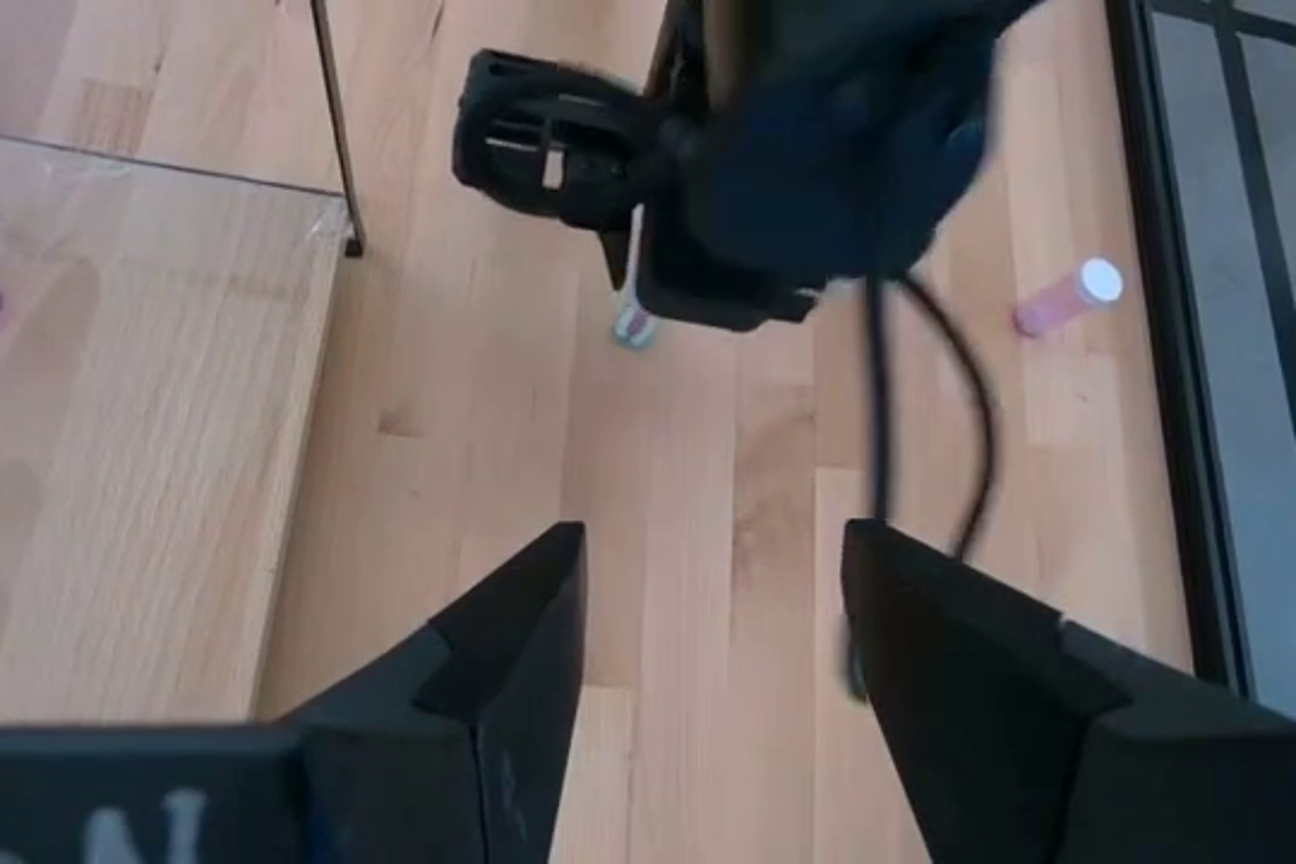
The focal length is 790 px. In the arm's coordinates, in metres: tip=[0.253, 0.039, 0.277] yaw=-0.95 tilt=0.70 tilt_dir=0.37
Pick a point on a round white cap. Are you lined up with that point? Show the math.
Round white cap: pixel (1098, 274)
Spot straight below the gripper: (536, 643)
Offset right in the picture ≈ 0.304 m
Offset up in the picture ≈ 0.201 m
Picture right, in the arm's axes = (cos(yaw), sin(yaw)) = (cos(-0.95), sin(-0.95)) = (0.582, -0.813)
Picture up, in the arm's axes = (-sin(yaw), cos(yaw)) = (0.813, 0.582)
Move = offset right * picture right + offset up * picture up = 0.304 * (0.582, -0.813) + 0.201 * (0.813, 0.582) = (0.340, -0.130) m
New position = tip + move = (0.253, 0.039) + (0.340, -0.130) = (0.593, -0.091) m
Length of the move = sqrt(0.340^2 + (-0.130)^2) = 0.364 m
Lined up (within 0.02 m)? 0.364 >= 0.02, so no
